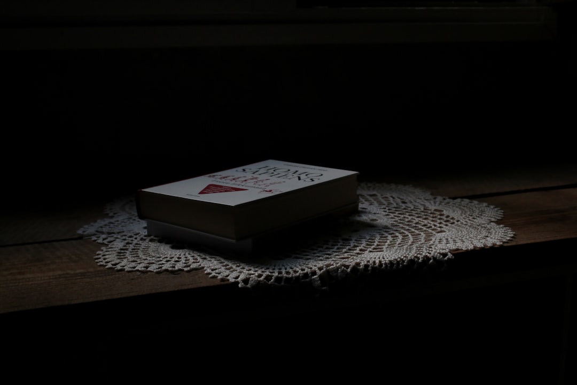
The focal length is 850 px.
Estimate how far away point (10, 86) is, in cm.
124.6
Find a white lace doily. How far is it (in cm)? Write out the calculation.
Position in the image: (314, 259)
Opposite edges: (95, 255), (507, 228)
Apparent size = √((507 − 95)² + (255 − 228)²) = 413 px
Real size ≈ 46.9 cm
Depth = focal length × real size / apparent size = 850 × 46.9 / 413 = 96.5 cm
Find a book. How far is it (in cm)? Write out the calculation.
Position in the image: (247, 202)
Opposite edges: (139, 216), (356, 189)
Apparent size = √((356 − 139)² + (216 − 189)²) = 219 px
Real size ≈ 25.0 cm
Depth = focal length × real size / apparent size = 850 × 25.0 / 219 = 97.0 cm
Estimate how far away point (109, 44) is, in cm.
126.8
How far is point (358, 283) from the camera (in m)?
0.898
